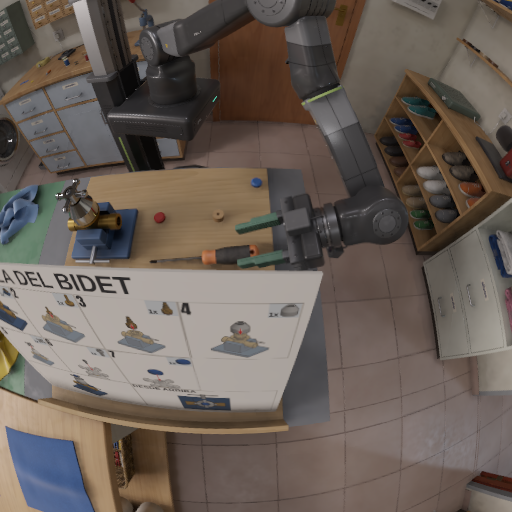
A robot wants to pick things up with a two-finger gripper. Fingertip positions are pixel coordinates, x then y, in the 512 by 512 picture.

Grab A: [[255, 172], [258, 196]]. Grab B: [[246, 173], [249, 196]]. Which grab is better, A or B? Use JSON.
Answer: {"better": "A", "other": "slips"}

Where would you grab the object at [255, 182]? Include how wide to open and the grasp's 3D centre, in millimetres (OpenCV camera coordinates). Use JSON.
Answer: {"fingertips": [[255, 192], [257, 176]], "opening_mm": 47, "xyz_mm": [1, -155, 534]}

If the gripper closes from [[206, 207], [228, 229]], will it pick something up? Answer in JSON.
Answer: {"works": true}

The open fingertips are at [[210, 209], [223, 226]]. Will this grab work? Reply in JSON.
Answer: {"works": true}

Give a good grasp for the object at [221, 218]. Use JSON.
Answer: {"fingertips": [[207, 218], [229, 216]]}

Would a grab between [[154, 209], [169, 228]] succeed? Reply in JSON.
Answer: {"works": true}

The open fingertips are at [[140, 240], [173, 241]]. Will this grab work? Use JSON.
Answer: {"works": false, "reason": "misses"}

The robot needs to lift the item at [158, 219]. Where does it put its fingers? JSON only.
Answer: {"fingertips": [[150, 224], [170, 213]]}

